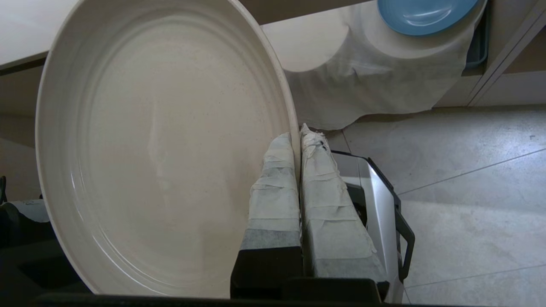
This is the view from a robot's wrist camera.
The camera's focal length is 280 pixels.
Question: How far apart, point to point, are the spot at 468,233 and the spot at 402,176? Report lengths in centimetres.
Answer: ~28.2 cm

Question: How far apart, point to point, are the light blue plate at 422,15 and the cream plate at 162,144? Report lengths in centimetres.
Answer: ~63.2 cm

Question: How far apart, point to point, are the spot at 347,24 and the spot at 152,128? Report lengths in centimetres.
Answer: ~62.0 cm

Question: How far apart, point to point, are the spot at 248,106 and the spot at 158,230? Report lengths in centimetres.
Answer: ~11.0 cm

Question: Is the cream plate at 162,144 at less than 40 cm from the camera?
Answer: yes

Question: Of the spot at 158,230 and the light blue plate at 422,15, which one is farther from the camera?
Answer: the light blue plate at 422,15

